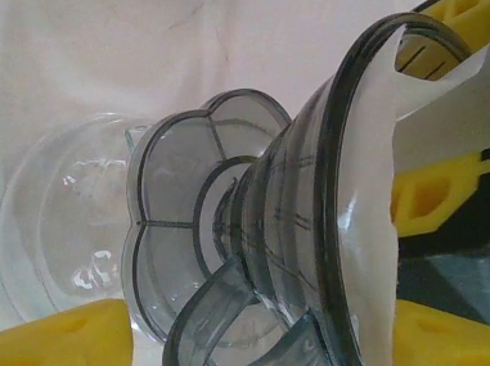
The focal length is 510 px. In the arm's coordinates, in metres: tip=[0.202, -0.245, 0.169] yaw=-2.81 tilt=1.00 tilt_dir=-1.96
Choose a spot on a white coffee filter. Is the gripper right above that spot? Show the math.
White coffee filter: pixel (436, 125)
Going straight down, the gripper lands at: (252, 324)
Offset right in the image: about 0.047 m
Offset up in the image: about 0.043 m
Image right, in the arm's axes = (cos(yaw), sin(yaw)) = (cos(-2.81), sin(-2.81)) = (-0.946, -0.326)
Image up, in the arm's axes = (-sin(yaw), cos(yaw)) = (0.326, -0.946)
Move = offset right * image right + offset up * image up = 0.047 * (-0.946, -0.326) + 0.043 * (0.326, -0.946) = (-0.030, -0.056) m
Target = tip + move = (0.202, -0.245) + (-0.030, -0.056) = (0.172, -0.301) m
Distance to move = sqrt((-0.030)^2 + (-0.056)^2) = 0.064 m
Lined up (within 0.02 m)? 0.064 >= 0.02, so no
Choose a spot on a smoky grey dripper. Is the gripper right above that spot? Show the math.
Smoky grey dripper: pixel (320, 215)
Going straight down, the gripper lands at: (252, 324)
Offset right in the image: about 0.004 m
Offset up in the image: about 0.020 m
Image right, in the arm's axes = (cos(yaw), sin(yaw)) = (cos(-2.81), sin(-2.81)) = (-0.946, -0.326)
Image up, in the arm's axes = (-sin(yaw), cos(yaw)) = (0.326, -0.946)
Move = offset right * image right + offset up * image up = 0.004 * (-0.946, -0.326) + 0.020 * (0.326, -0.946) = (0.003, -0.020) m
Target = tip + move = (0.202, -0.245) + (0.003, -0.020) = (0.205, -0.265) m
Distance to move = sqrt(0.003^2 + (-0.020)^2) = 0.02022 m
Lined up (within 0.02 m)? 0.02022 >= 0.02, so no
